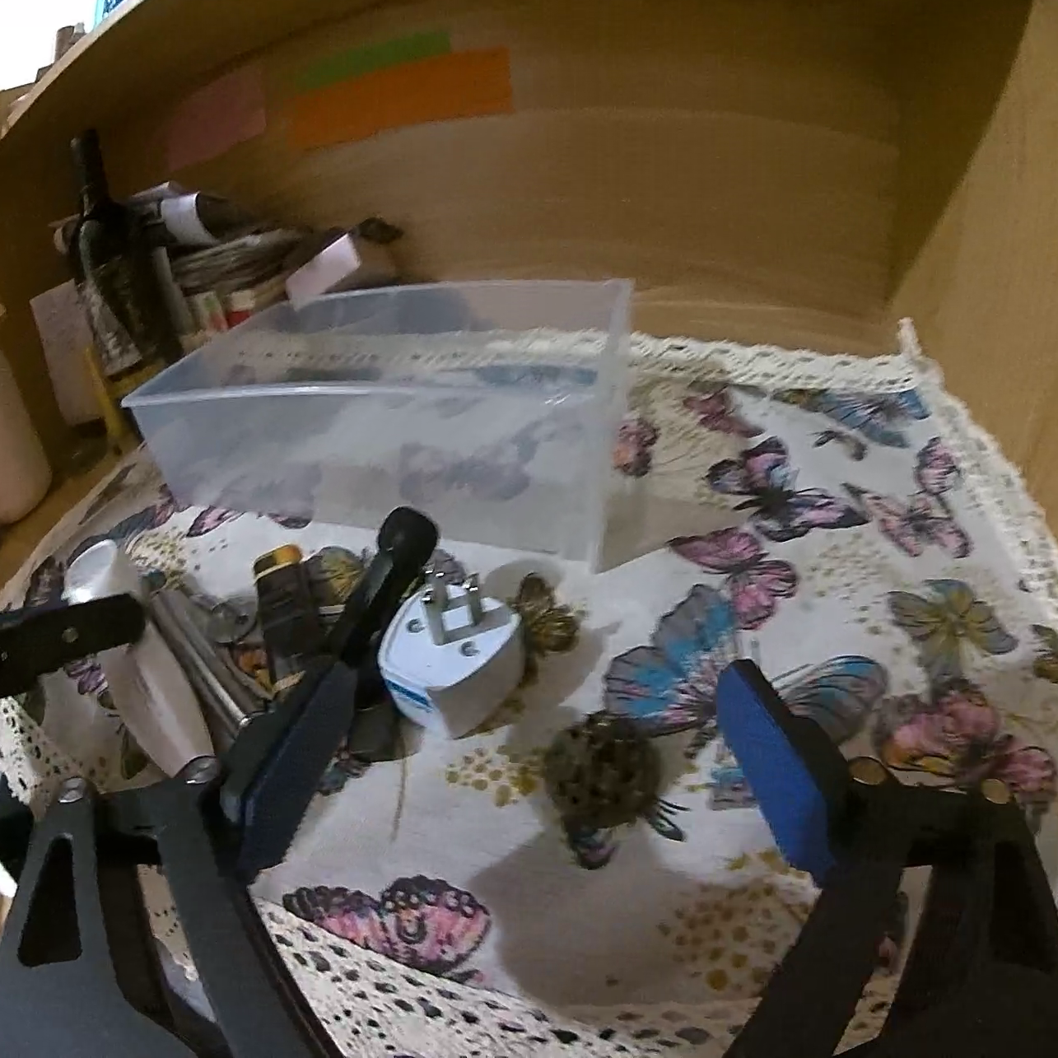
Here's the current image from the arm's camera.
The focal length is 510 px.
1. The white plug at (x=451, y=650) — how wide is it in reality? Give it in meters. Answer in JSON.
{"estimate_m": 0.042}
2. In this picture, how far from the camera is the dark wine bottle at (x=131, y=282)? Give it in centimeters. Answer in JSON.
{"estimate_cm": 27.0}
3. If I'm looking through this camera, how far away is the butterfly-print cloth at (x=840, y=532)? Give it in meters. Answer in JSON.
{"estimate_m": 0.205}
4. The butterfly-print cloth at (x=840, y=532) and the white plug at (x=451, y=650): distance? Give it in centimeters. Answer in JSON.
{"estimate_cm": 18.0}
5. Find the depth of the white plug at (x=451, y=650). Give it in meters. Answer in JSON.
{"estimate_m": 0.142}
